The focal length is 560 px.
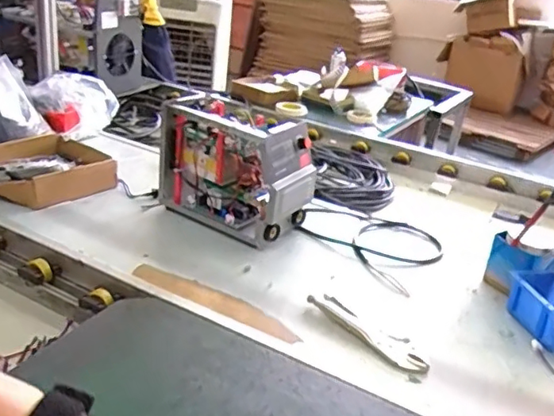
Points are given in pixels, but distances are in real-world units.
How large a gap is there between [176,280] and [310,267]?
0.246 meters

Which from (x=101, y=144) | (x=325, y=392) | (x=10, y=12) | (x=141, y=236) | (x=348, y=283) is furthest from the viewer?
(x=10, y=12)

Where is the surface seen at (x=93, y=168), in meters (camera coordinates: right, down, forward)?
(-0.411, -0.088, 1.254)

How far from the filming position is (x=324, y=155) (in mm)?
1762

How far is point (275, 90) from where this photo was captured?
2.213m

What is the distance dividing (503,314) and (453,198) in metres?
0.773

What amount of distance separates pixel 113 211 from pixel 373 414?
0.726 meters

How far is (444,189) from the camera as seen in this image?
1737mm

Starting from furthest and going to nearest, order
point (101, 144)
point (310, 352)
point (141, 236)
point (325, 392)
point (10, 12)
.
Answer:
point (10, 12)
point (101, 144)
point (141, 236)
point (310, 352)
point (325, 392)

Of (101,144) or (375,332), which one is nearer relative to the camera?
(375,332)

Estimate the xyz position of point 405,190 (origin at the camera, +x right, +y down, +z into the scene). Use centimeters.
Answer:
(40.0, -5.3, 175.2)

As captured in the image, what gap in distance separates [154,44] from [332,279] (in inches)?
62.97

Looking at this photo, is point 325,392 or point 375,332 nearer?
point 325,392

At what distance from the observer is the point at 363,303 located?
94.8cm

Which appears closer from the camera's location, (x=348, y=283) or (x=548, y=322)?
(x=548, y=322)

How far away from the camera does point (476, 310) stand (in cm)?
97.9

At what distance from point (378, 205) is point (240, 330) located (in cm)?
81.9

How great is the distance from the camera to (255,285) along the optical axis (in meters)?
0.984

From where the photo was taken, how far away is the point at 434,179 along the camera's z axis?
1.766 meters

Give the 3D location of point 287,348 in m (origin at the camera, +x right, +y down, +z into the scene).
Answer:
(0.016, 0.209, 0.833)

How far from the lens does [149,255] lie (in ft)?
3.431

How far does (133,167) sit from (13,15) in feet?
3.384

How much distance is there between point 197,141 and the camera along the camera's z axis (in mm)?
1146
